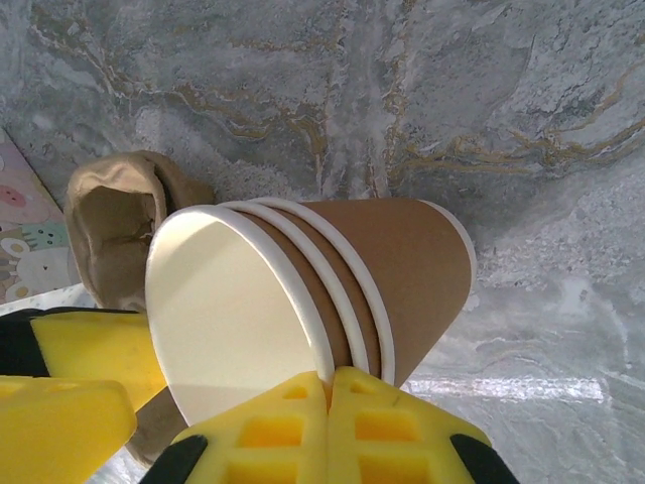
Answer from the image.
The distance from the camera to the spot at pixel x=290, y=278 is 0.09 m.
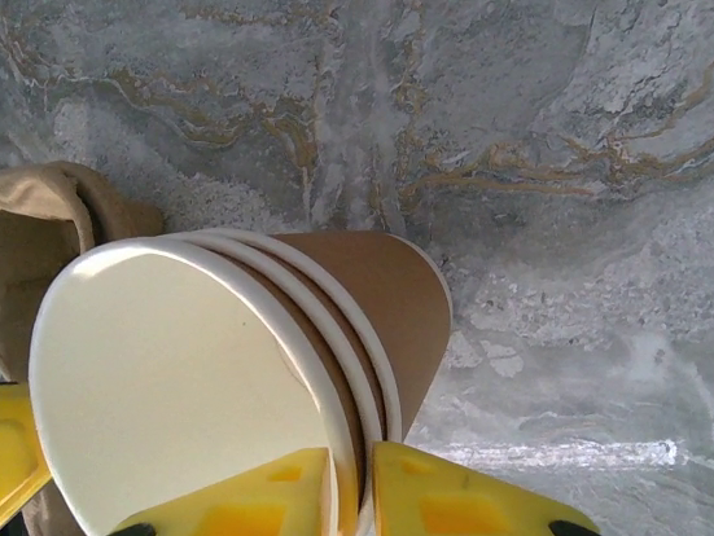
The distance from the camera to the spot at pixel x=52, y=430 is 0.12 m.
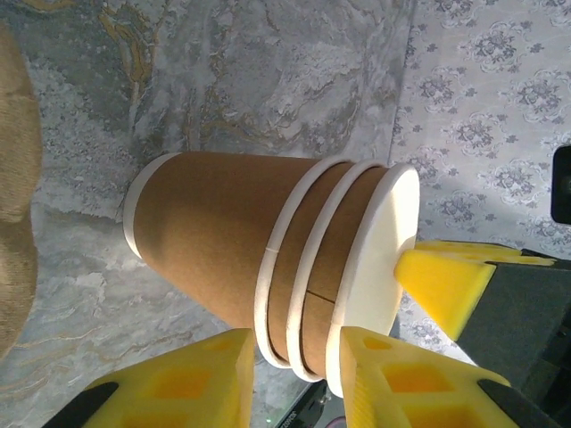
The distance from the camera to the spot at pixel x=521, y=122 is 0.47 m.
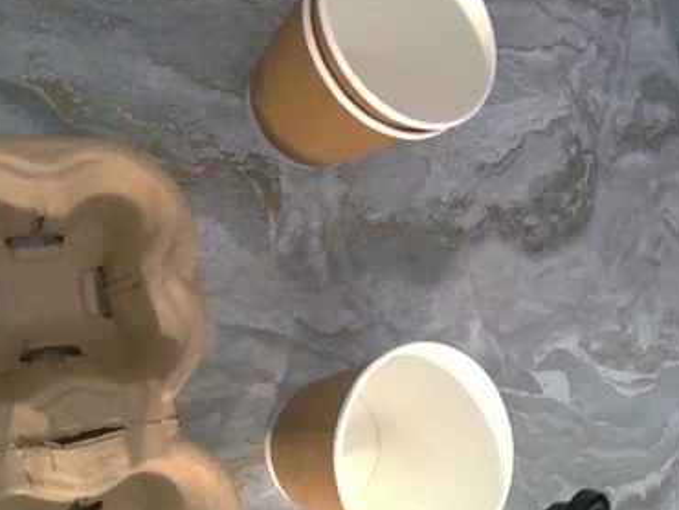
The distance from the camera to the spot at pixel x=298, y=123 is 0.33 m.
